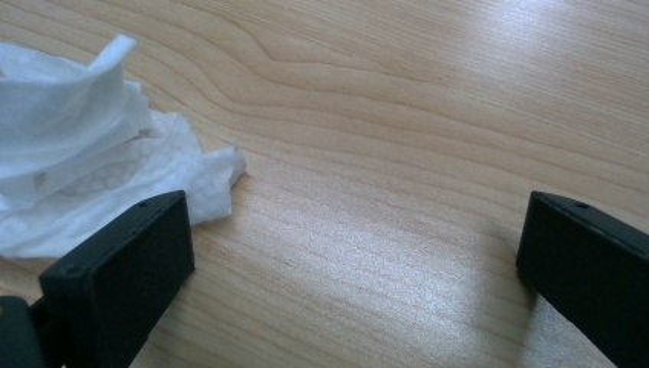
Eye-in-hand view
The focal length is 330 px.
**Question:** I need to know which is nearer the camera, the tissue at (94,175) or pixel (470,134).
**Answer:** The tissue at (94,175).

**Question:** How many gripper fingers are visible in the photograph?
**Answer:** Two gripper fingers

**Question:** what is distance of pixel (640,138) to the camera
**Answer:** 113 millimeters.

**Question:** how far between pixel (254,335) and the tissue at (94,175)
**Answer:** 59 millimeters.

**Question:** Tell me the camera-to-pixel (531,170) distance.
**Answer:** 108 millimeters.

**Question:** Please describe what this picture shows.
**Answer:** A crumpled white tissue lies on a light wood-grain surface, with the black fingers of a gripper visible at the lower left and right.

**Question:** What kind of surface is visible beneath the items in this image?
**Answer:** The surface is a light brown tabletop with a wood-grain pattern.

